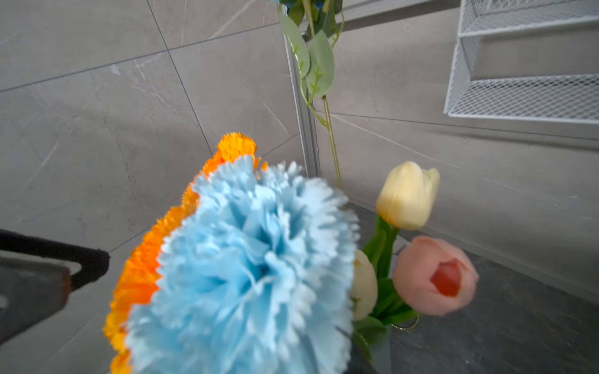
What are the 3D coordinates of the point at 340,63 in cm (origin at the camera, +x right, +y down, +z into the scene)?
(11.4, -25.4, 45.9)

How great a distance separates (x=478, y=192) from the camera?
0.384m

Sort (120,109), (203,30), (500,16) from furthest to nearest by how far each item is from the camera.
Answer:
(203,30)
(120,109)
(500,16)

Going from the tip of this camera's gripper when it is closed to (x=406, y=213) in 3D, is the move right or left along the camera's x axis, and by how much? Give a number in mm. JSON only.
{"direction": "right", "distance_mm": 80}

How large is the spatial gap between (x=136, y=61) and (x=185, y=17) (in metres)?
0.109

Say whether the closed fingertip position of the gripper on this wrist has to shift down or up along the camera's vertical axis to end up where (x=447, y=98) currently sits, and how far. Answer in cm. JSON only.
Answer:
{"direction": "up", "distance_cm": 15.2}

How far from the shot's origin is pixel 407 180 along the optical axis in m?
0.140

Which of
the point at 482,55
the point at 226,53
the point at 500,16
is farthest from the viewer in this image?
the point at 226,53

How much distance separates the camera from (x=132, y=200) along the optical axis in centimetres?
37.7

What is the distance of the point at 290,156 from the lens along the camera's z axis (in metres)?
0.604

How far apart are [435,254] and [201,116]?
1.413 ft

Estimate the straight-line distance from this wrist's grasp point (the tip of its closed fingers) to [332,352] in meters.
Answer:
0.052

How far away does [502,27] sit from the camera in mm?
193

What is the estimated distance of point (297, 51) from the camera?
0.167 meters

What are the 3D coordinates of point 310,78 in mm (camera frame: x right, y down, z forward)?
(17, -81, 167)

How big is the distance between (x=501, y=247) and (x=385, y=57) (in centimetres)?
40.3

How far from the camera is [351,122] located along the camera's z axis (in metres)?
0.510

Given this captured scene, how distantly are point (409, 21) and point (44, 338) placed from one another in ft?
2.540

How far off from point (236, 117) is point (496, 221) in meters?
0.546

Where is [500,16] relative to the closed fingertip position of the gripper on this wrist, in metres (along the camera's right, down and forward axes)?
(0.217, -0.214, 0.120)

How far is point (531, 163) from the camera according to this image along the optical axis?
0.315 meters

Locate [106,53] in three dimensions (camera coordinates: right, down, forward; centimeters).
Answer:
(-26.4, -18.3, 30.4)

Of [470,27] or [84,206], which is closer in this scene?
[470,27]

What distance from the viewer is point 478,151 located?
356mm

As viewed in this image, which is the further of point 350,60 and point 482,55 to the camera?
point 350,60

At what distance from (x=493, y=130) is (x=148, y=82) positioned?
559 millimetres

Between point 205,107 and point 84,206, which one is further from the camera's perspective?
point 205,107
